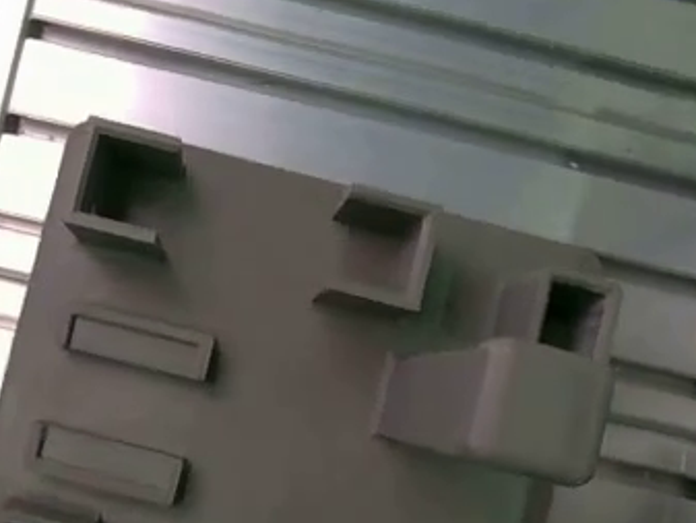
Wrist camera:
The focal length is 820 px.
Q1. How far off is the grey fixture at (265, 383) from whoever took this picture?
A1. The grey fixture at (265, 383) sits about 12.3 inches away.

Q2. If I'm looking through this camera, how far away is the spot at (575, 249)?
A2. 13.5 inches.

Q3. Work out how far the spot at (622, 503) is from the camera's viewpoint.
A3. 13.3 inches, roughly.

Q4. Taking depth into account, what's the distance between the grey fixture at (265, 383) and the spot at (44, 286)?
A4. Somewhere around 3.7 inches.

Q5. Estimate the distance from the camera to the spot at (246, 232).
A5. 12.6 inches or so.

